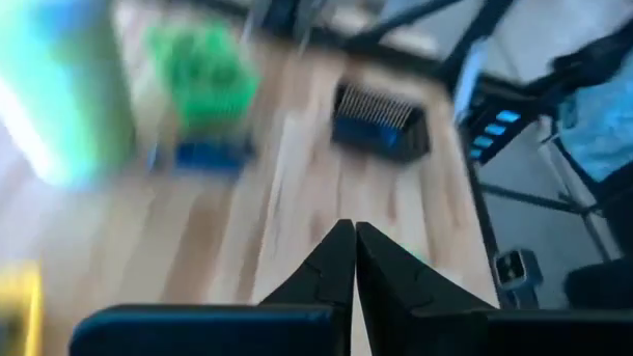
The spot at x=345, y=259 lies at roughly 76 millimeters from the camera.
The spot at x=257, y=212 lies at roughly 418 millimeters from the camera.
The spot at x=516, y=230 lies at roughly 1817 millimeters from the camera.
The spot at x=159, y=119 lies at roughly 462 millimeters from the camera.
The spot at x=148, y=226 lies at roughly 371 millimeters from the camera.
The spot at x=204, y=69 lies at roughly 477 millimeters from the camera.
